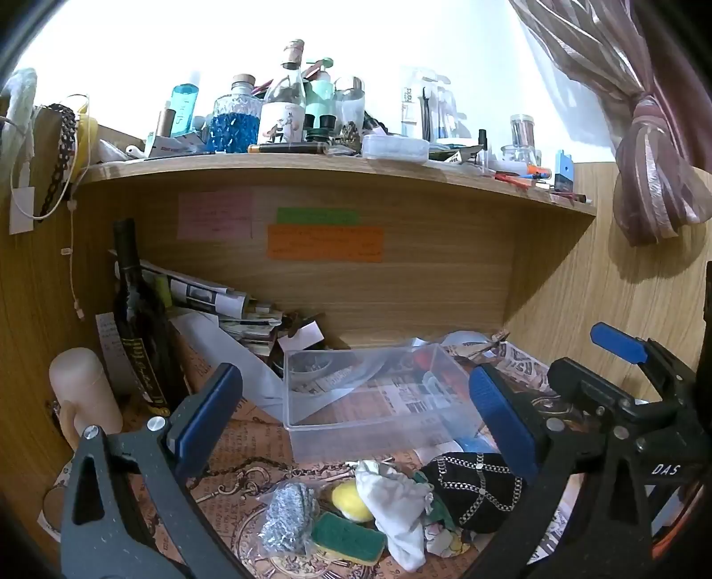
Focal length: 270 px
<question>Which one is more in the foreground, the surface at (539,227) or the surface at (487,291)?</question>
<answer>The surface at (539,227)</answer>
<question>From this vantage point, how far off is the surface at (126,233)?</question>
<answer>215 millimetres</answer>
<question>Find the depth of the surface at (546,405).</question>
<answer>374 millimetres</answer>
